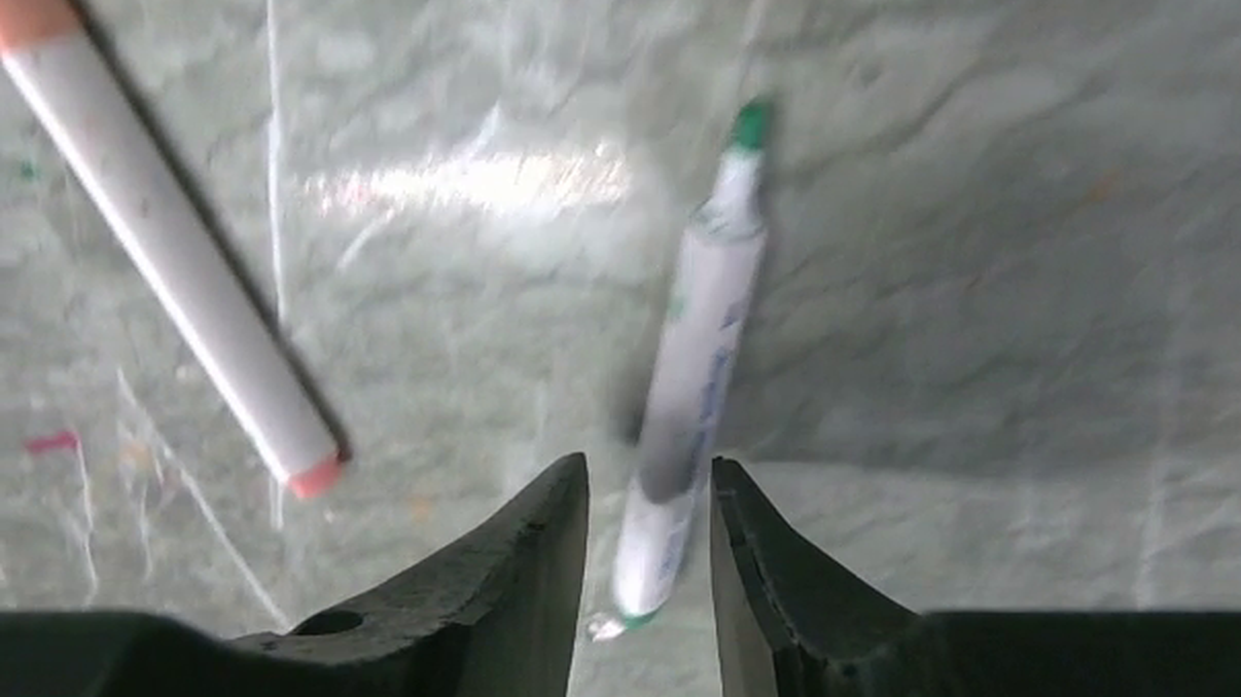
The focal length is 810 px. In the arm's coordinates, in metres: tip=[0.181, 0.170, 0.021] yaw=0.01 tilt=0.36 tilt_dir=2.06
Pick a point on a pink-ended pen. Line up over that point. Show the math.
Pink-ended pen: at (66, 83)
Spot straight below the gripper: (655, 450)
Error right in the picture ≈ -0.094 m
Error up in the picture ≈ 0.068 m
Picture right, in the arm's axes = (cos(yaw), sin(yaw)) = (cos(0.01), sin(0.01)) = (1.000, 0.010)
Picture up, in the arm's axes = (-sin(yaw), cos(yaw)) = (-0.010, 1.000)
Move = error right · picture right + error up · picture up = -0.094 · (1.000, 0.010) + 0.068 · (-0.010, 1.000) = (-0.095, 0.067) m
Target = tip + move = (0.181, 0.170) + (-0.095, 0.067) = (0.086, 0.237) m
Length of the move = √((-0.095)² + 0.067²) = 0.116 m
Lined up before moving (within 0.02 m)? 0.116 ≥ 0.02, so no
